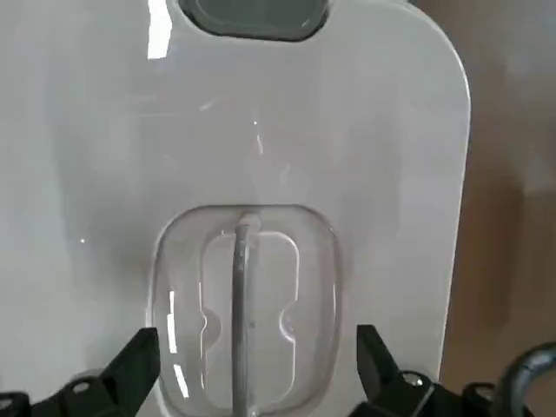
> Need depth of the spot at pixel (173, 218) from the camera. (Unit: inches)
6.3 inches.
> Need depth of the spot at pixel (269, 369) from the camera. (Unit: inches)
7.7 inches.
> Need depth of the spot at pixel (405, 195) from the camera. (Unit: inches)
7.2 inches.
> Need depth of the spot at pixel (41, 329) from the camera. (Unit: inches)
5.7 inches.
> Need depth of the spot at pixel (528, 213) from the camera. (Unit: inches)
15.4 inches.
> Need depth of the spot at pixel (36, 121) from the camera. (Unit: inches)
5.3 inches.
